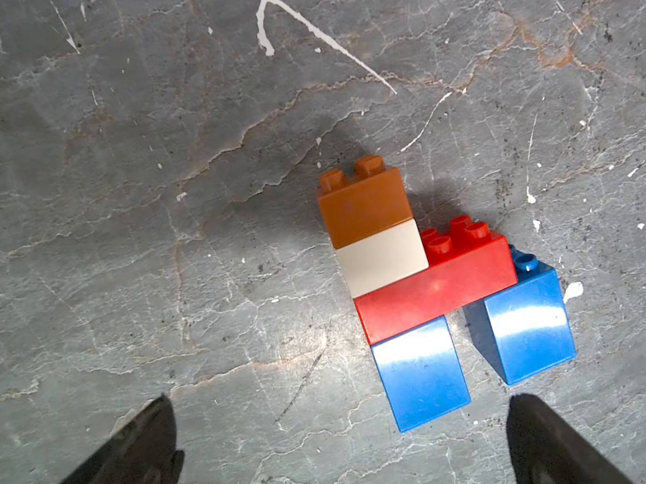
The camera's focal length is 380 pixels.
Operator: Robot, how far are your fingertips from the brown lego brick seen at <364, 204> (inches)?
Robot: 2.7 in.
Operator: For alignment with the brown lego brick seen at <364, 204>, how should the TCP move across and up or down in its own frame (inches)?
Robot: Right: 0.2 in, then up: 1.2 in.
